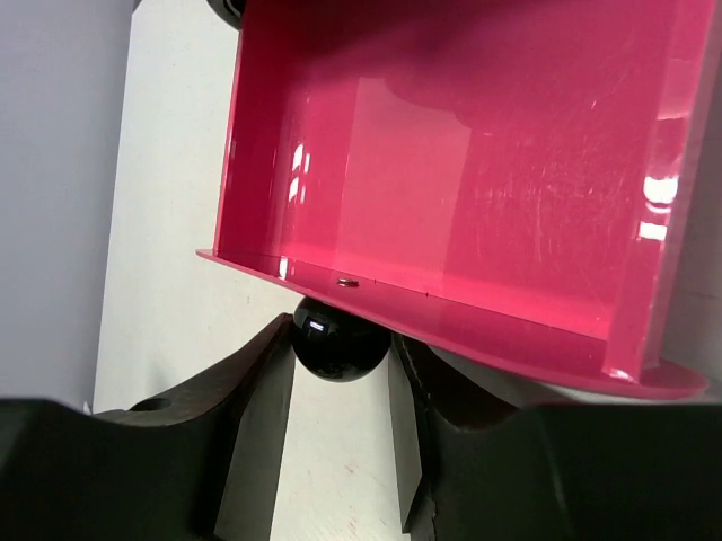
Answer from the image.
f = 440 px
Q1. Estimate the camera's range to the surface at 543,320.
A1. approx. 4.5 inches

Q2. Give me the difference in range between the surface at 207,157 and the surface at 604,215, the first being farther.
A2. approx. 9.7 inches

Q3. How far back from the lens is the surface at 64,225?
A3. approx. 28.5 inches

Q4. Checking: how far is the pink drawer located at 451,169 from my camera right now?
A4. approx. 5.5 inches

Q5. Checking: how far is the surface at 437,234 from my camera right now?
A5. approx. 5.6 inches

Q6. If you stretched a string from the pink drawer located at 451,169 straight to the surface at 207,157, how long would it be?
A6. approx. 10.4 inches

